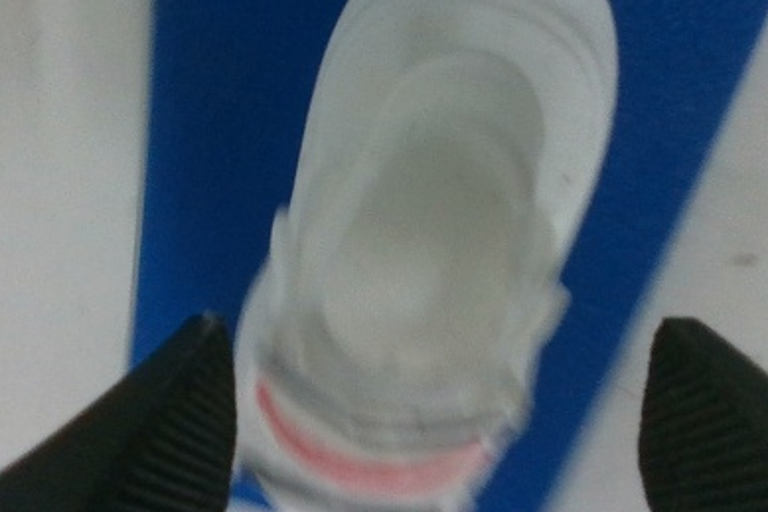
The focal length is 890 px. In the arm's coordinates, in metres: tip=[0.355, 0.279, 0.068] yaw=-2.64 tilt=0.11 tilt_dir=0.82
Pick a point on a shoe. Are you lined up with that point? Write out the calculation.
Shoe: pixel (429, 285)
Going straight down, the gripper lands at: (440, 242)
Offset right in the image ≈ -0.002 m
Offset up in the image ≈ -0.009 m
Image right, in the arm's axes = (cos(yaw), sin(yaw)) = (cos(-2.64), sin(-2.64)) = (-0.877, -0.481)
Image up, in the arm's axes = (-sin(yaw), cos(yaw)) = (0.481, -0.877)
Move = offset right × image right + offset up × image up = -0.002 × (-0.877, -0.481) + (-0.009) × (0.481, -0.877) = (-0.003, 0.009) m
New position = tip + move = (0.355, 0.279) + (-0.003, 0.009) = (0.352, 0.288) m
Distance to move = √((-0.003)² + 0.009²) = 0.009 m
Lined up (within 0.02 m)? 0.009 < 0.02, so yes
